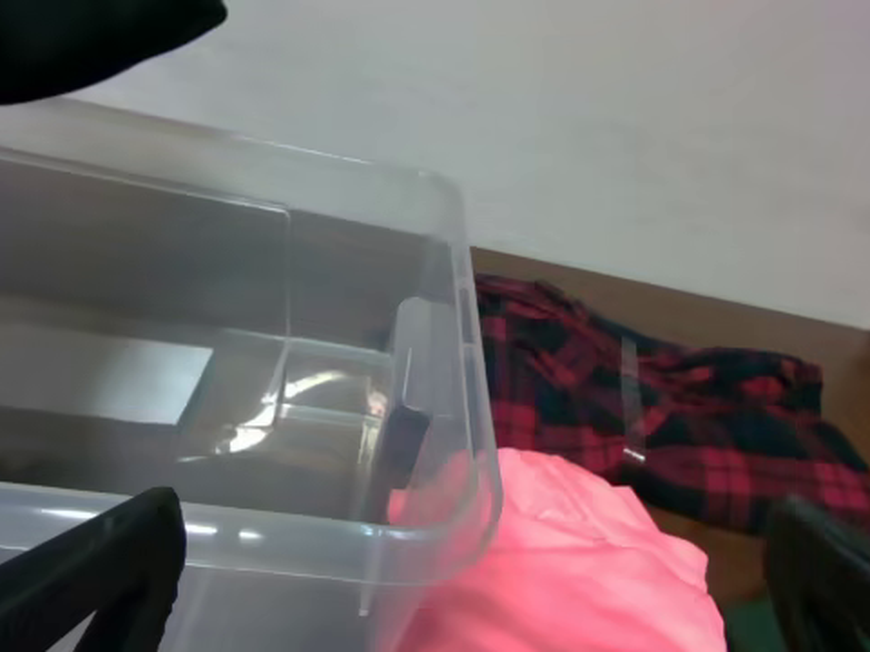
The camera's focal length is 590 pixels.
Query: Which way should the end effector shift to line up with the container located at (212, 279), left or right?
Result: left
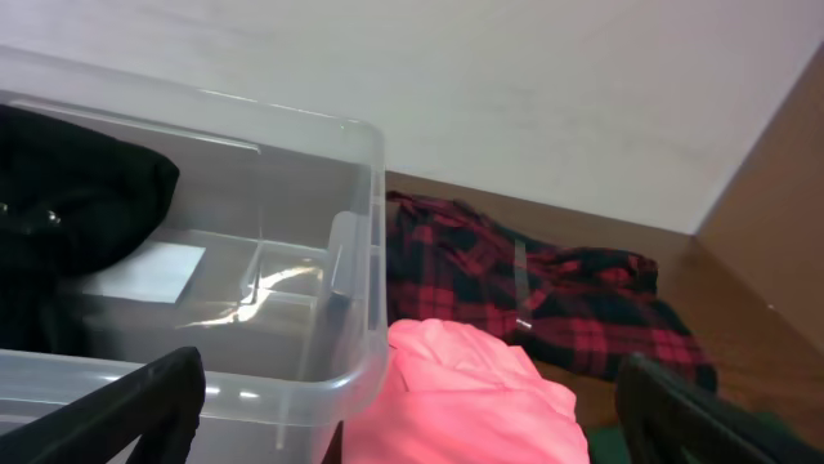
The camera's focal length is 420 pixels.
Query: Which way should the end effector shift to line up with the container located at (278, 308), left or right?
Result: left
